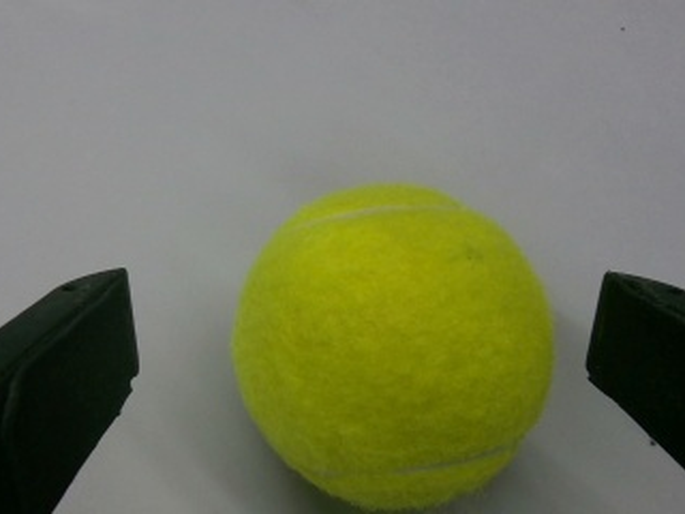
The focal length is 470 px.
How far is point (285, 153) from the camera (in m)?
0.17
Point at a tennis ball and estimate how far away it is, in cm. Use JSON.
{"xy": [392, 330], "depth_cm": 7.1}
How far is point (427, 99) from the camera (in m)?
0.18
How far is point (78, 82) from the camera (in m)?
0.19
